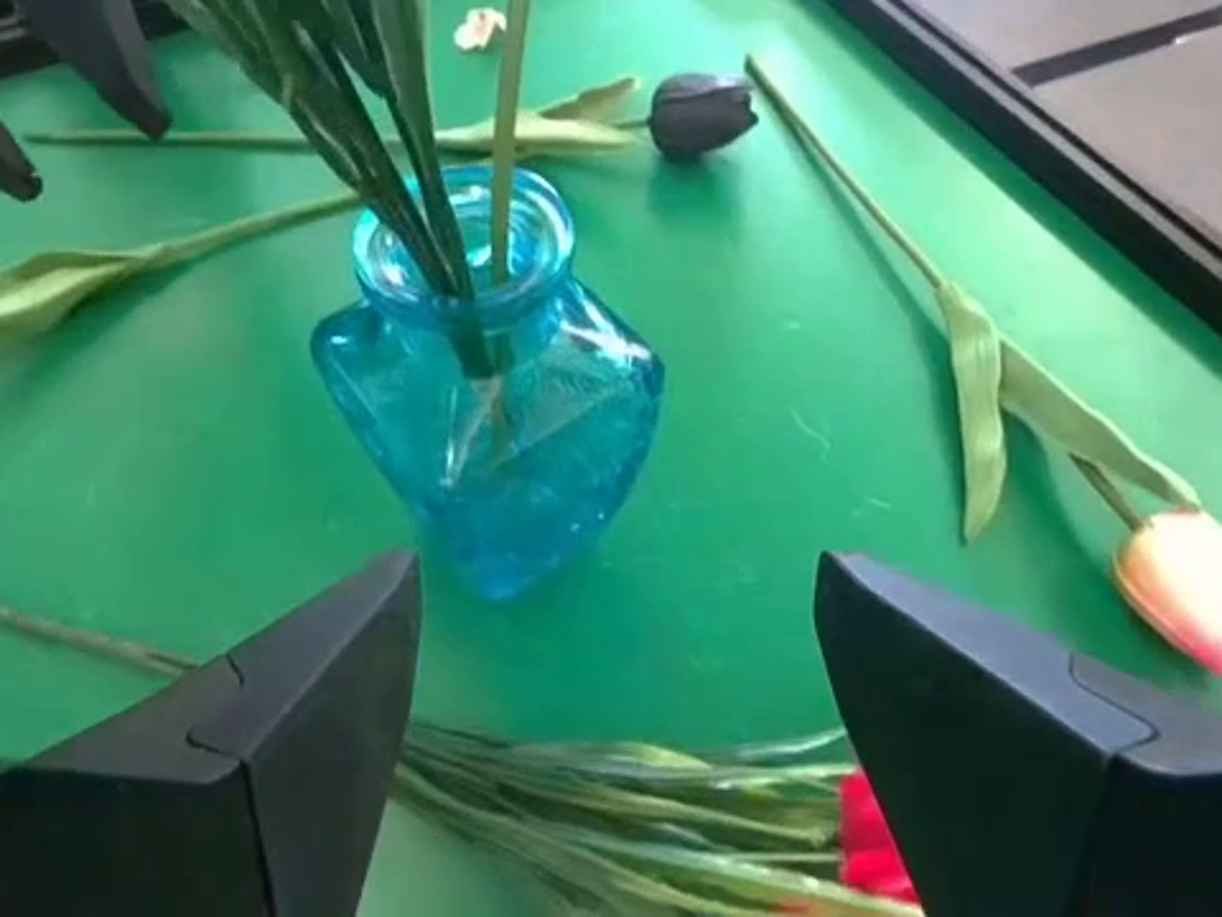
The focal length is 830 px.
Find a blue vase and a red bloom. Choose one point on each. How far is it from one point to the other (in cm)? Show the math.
Blue vase: at (495, 390), depth ≈ 18.5 cm
Red bloom: at (874, 874), depth ≈ 18.1 cm
Difference in the image plane ≈ 13.6 cm
Depth difference = 18.5 - 18.1 = 0.4 cm
Distance = sqrt(difference in the image plane^2 + depth difference^2) = sqrt(13.6^2 + 0.4^2) = 13.6 cm
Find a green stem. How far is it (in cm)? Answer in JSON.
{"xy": [815, 149], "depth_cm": 37.9}
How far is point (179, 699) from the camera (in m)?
0.066
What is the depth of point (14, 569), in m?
0.274
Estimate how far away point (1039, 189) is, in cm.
36.0
